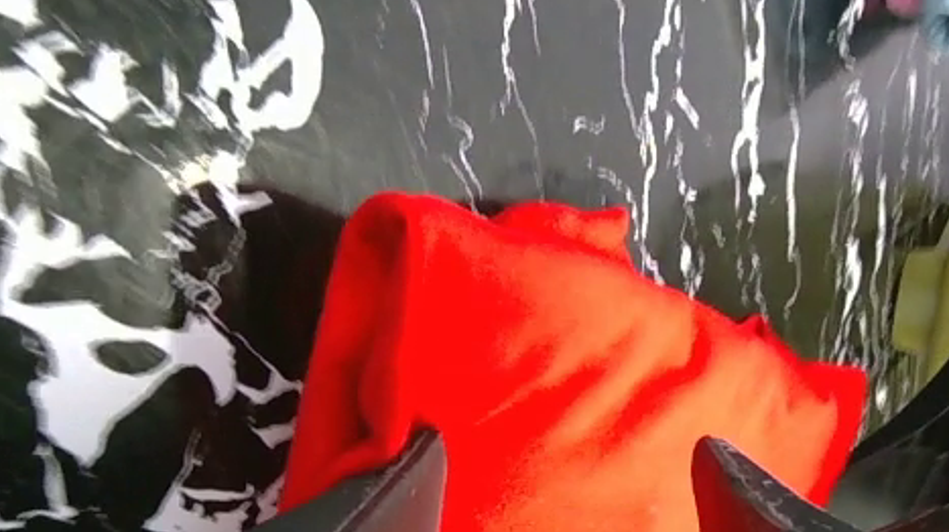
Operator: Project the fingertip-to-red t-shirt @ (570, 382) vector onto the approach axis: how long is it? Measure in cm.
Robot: 1.8
